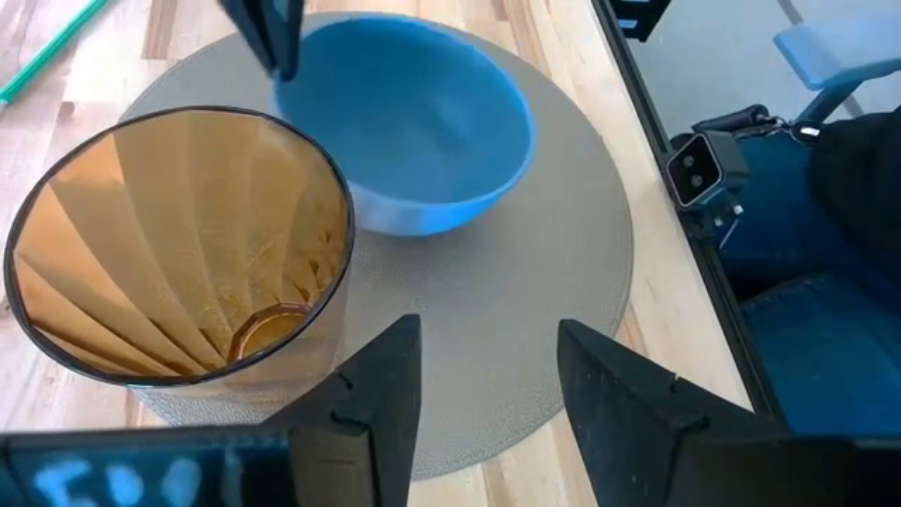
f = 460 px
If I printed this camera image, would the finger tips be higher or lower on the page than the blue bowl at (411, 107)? Lower.
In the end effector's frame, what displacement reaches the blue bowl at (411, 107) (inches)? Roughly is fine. Left by 2 inches, then up by 2 inches, then forward by 10 inches.
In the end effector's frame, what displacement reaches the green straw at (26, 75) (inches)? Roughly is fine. Left by 12 inches, then up by 3 inches, then forward by 10 inches.
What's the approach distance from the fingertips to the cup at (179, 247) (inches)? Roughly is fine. 3 inches.
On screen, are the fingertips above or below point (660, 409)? Above.
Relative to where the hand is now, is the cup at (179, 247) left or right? Left.
